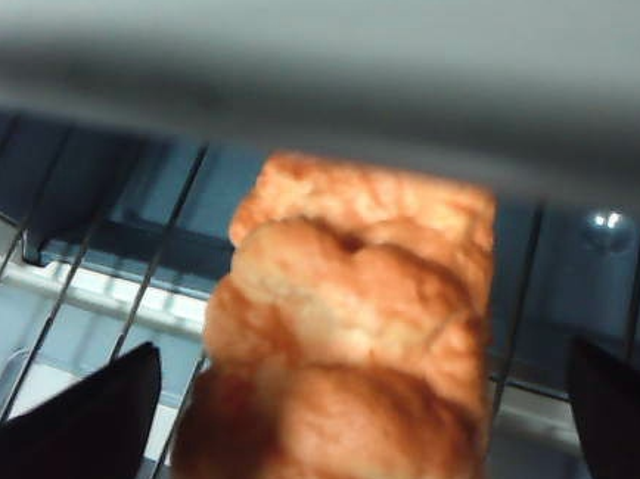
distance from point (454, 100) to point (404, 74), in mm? 8
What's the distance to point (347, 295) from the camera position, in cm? 10.6
